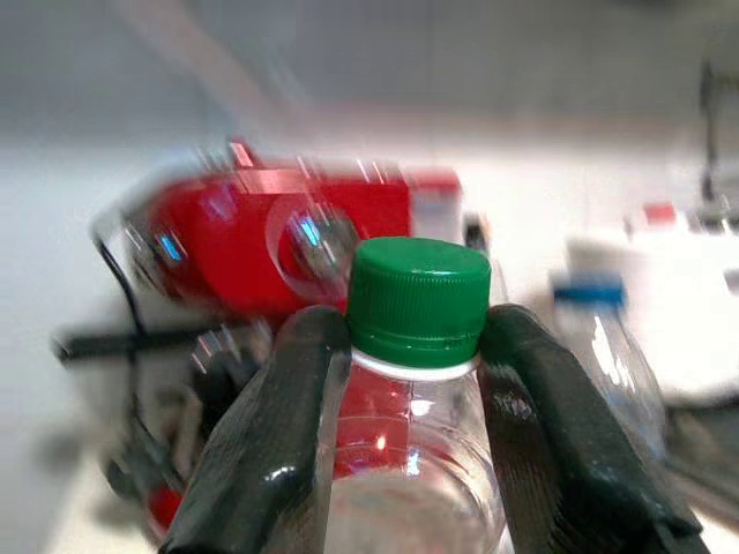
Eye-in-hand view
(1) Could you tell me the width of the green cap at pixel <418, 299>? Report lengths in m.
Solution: 0.026 meters wide.
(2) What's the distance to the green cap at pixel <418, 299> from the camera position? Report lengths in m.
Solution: 0.084 meters, roughly.
